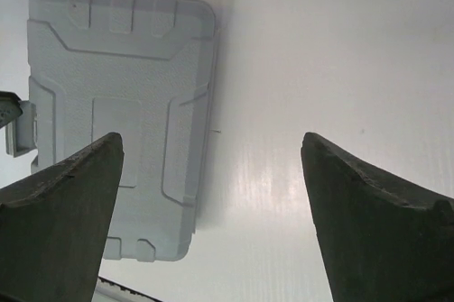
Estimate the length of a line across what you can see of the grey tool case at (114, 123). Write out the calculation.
True span ≈ 12.2 cm
Edges: (24, 112), (206, 136)
Apparent span = √((206 − 24)² + (136 − 112)²) = 184 px
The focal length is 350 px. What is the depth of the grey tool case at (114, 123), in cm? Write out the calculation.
Distance from the camera = focal length × true span ÷ apparent span = 350 × 12.2 ÷ 184 = 23.2 cm
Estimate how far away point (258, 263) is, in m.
0.276
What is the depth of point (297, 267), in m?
0.258
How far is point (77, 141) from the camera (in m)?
0.238
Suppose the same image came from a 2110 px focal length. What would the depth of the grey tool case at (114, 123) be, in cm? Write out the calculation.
Distance from the camera = focal length × true span ÷ apparent span = 2110 × 12.2 ÷ 184 = 139.9 cm
